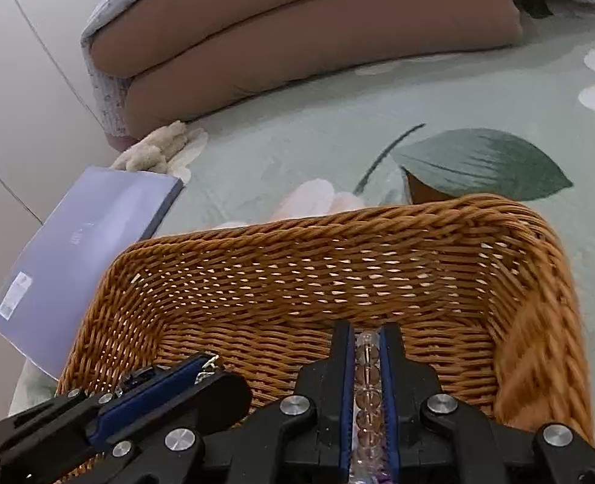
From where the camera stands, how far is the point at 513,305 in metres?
0.142

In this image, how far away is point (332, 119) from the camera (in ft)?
1.214

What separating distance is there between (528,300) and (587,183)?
0.447 feet

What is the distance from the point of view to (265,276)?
0.215m

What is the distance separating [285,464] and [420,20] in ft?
1.389

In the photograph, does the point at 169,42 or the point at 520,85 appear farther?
the point at 169,42

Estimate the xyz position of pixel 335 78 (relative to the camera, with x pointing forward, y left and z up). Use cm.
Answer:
(43.1, -4.2, 20.2)

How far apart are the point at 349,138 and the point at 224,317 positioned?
0.197 metres

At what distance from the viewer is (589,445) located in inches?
2.00

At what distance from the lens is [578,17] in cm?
32.7

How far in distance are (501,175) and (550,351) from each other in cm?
16.6

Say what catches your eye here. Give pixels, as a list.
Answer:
- clear bead bracelet (365,398)

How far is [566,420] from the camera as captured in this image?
0.085m

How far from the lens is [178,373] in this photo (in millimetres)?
130

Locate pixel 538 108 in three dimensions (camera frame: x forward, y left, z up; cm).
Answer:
(25.6, -20.2, 11.6)

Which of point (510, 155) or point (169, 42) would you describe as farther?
point (169, 42)

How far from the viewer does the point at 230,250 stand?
0.701 feet

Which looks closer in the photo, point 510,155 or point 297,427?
point 297,427
